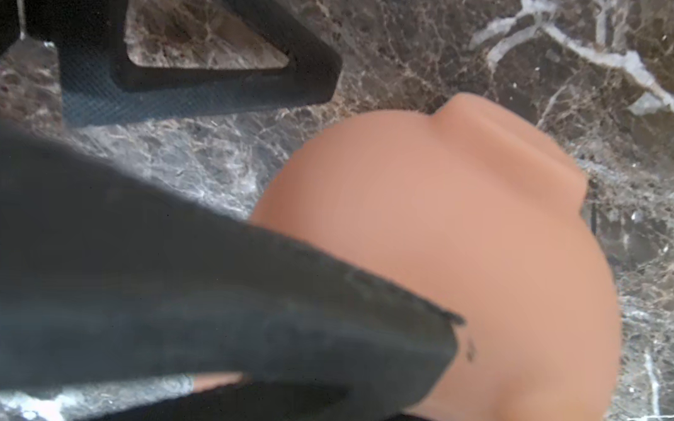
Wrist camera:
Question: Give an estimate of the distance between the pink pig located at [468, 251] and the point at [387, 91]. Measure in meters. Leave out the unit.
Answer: 0.101

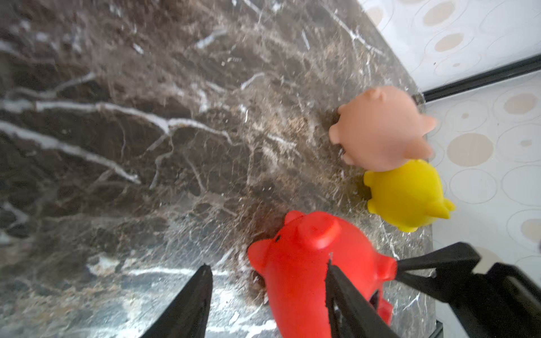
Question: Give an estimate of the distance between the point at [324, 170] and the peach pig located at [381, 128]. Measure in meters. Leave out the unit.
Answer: 0.089

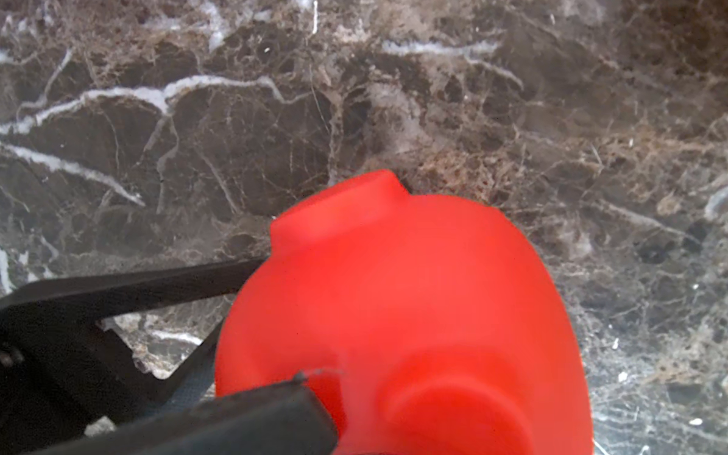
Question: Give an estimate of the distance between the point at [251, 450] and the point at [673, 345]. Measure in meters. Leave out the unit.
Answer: 0.171

